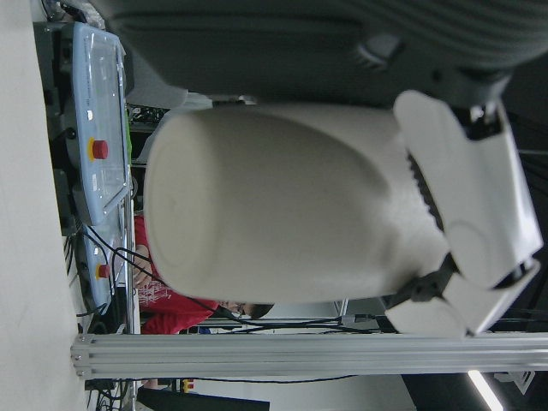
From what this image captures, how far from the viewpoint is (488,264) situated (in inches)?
3.40

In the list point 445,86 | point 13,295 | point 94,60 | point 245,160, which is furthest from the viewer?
point 94,60

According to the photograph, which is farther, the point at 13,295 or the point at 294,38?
the point at 13,295

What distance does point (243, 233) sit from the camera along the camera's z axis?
0.312 feet

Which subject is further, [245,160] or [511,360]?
[511,360]

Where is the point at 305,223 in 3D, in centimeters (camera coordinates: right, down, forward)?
(0.7, 0.5, 9.7)

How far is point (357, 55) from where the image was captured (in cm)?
8.0

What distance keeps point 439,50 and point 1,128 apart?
0.434 m

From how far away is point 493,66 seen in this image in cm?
6.5

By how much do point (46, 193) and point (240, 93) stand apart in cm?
46.9

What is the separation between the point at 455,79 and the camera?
2.86 inches

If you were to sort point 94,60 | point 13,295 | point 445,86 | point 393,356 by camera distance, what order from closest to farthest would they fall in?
point 445,86
point 13,295
point 94,60
point 393,356

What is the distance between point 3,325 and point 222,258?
1.368ft

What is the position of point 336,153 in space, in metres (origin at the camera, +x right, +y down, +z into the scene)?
(0.016, -0.013, 0.103)

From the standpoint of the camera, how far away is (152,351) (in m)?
0.592

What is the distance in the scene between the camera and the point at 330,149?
4.07 inches

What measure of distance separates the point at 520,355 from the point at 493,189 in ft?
2.424

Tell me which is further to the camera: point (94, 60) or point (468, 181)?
point (94, 60)

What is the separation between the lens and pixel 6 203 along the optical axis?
1.303ft

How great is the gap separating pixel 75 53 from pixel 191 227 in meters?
0.539

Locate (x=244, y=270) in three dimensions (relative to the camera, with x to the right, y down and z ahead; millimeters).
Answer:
(-8, 17, 98)

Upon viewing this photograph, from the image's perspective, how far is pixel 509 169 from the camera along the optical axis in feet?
0.260

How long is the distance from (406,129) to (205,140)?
4.9 centimetres
